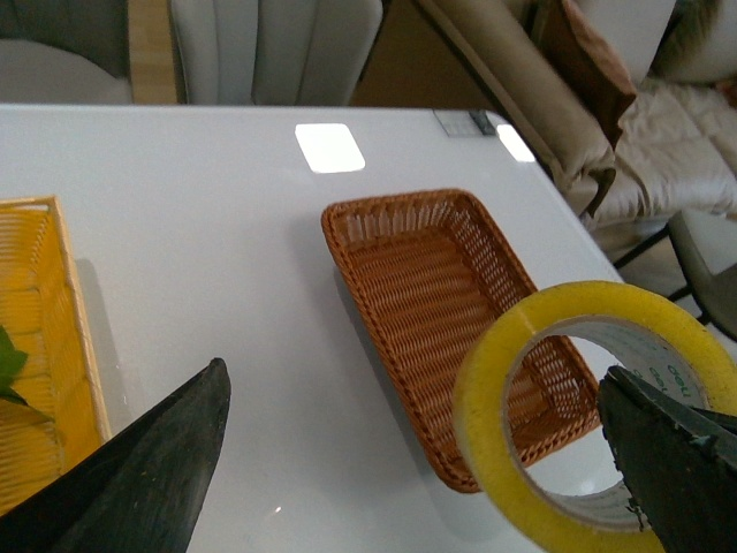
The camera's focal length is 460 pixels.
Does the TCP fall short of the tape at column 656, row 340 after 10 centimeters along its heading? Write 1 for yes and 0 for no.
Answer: 0
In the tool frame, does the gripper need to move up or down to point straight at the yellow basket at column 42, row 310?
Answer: down
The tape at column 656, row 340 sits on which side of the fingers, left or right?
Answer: right
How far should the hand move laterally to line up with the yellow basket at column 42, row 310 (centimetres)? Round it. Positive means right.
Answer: -31
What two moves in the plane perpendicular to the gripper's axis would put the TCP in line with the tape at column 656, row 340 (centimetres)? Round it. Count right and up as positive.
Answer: [10, -4]
